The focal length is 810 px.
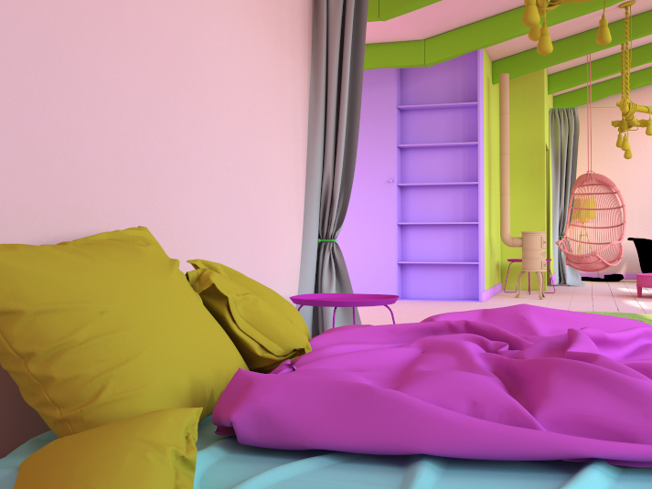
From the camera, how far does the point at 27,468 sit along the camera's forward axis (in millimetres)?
1859

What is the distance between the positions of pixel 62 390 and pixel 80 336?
0.14 meters

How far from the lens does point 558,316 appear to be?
3277mm

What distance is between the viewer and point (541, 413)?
2016mm

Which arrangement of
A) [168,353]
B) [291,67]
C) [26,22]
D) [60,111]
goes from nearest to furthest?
[168,353] < [26,22] < [60,111] < [291,67]

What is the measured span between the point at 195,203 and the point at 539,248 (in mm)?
6957

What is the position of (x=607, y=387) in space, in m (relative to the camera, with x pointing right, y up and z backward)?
(0.71, -0.36, -2.03)

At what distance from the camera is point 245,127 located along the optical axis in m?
4.26

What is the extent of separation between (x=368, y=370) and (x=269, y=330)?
466 mm

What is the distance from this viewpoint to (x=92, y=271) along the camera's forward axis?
2266 mm

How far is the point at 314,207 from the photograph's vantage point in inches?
203

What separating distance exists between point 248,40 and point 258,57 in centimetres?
15

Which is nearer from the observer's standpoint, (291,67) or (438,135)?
(291,67)

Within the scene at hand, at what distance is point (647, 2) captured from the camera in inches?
377

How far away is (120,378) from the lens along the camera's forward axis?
2.12 meters

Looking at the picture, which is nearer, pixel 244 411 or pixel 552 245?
pixel 244 411

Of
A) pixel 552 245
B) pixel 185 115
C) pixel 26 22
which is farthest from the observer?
pixel 552 245

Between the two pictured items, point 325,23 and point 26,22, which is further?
point 325,23

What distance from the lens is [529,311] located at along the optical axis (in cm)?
327

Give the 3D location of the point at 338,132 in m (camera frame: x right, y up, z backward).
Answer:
(0.08, 0.72, -5.18)

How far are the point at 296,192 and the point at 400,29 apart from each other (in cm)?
399

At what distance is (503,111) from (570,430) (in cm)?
850

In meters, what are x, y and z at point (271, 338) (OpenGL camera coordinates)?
(-0.19, -0.33, -2.84)
